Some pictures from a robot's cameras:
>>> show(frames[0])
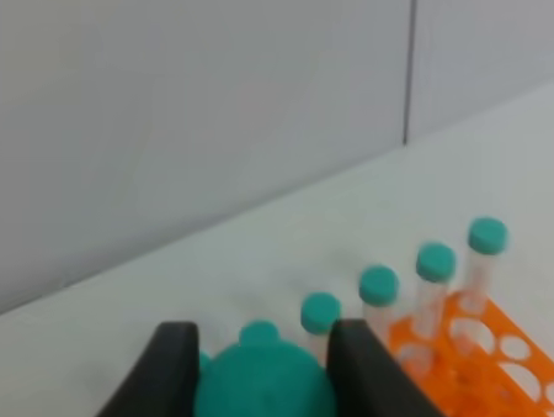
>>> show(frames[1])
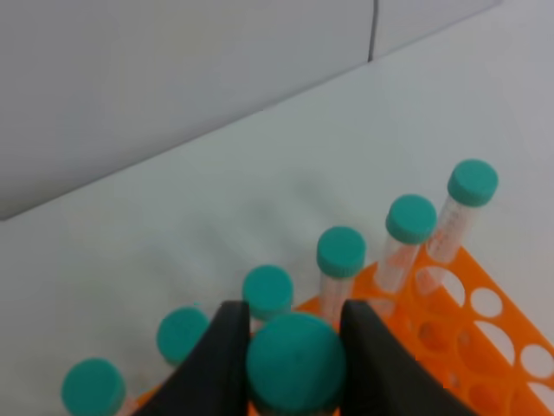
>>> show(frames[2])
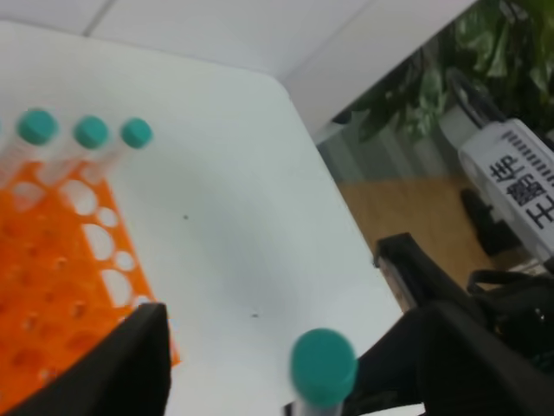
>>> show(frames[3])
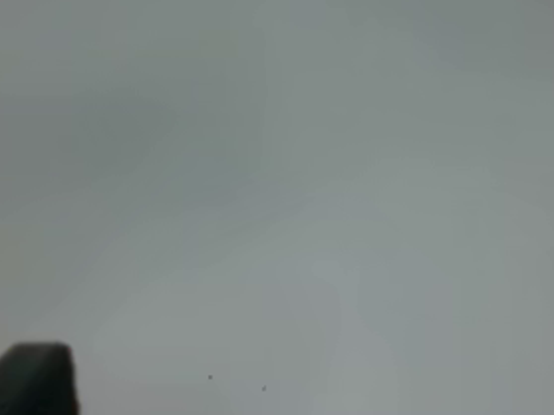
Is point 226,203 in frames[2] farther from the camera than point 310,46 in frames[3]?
Yep
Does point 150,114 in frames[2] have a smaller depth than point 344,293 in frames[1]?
Nope
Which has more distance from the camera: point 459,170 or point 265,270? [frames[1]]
Point 459,170
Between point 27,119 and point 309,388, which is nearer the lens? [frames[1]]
Point 309,388
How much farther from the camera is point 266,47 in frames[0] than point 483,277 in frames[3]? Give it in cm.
16.5 centimeters
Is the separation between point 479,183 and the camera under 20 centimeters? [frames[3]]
Nope
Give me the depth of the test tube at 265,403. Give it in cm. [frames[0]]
10.6 centimeters
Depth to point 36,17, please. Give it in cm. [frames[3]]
40.7 centimeters
